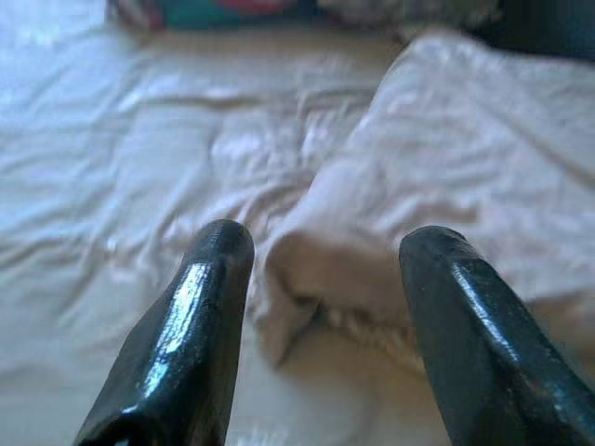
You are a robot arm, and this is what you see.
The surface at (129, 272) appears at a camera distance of 40 centimetres.
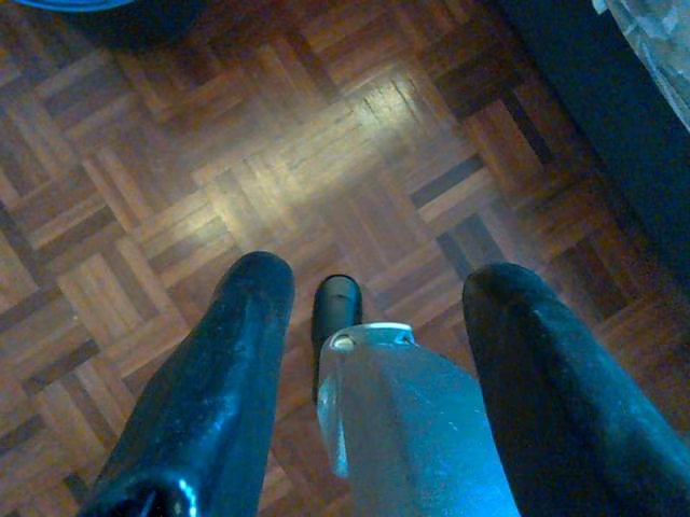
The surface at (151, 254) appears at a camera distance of 65 centimetres.
